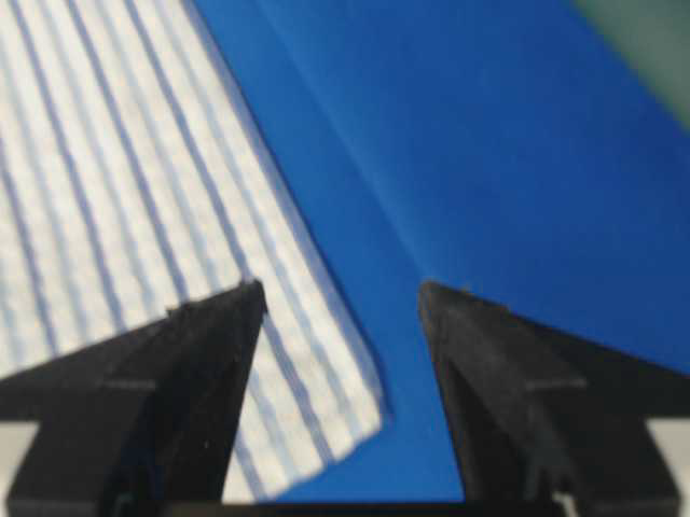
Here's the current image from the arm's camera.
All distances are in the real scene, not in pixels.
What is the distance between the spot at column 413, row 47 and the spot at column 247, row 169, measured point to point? roughly 4.1 in
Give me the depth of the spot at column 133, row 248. roughly 11.6 in
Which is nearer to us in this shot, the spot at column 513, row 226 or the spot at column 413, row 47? the spot at column 513, row 226
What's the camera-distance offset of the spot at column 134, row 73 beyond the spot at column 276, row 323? roughly 2.2 in
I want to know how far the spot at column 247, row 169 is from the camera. roughly 12.2 in
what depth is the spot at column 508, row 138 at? roughly 12.4 in
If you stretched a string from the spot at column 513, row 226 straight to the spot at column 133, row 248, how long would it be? roughly 6.3 in
